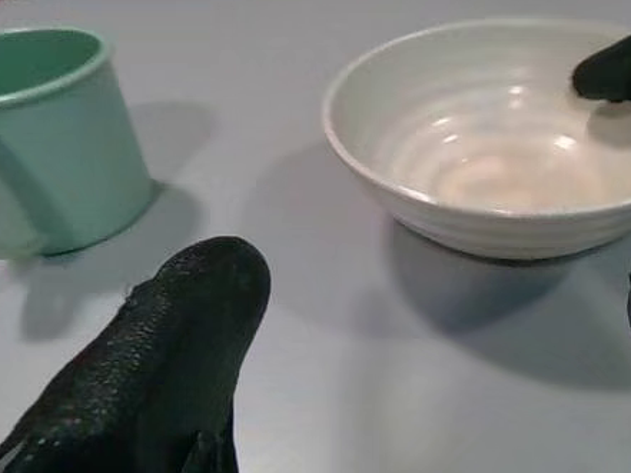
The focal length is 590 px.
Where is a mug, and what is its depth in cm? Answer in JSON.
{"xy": [22, 137], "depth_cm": 23.1}
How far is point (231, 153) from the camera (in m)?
0.339
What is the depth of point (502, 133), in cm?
30.7
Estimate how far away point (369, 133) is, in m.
0.281
